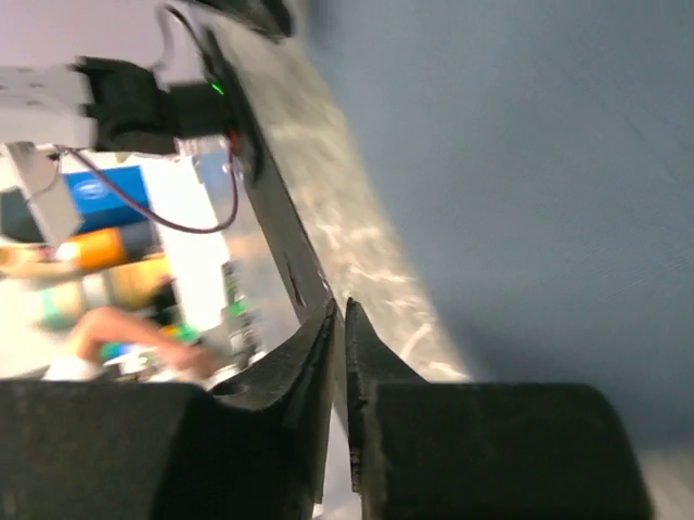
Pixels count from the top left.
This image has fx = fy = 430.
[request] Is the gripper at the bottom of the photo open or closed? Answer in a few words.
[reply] Closed or nearly closed
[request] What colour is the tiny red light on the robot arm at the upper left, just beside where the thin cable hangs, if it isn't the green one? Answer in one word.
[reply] Red
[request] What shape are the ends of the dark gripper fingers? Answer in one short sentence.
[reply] The fingers taper to narrow points.
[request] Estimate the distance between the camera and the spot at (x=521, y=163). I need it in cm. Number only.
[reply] 13.9
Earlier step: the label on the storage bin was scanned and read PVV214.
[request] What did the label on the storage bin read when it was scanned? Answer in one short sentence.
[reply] The label read PVV214.
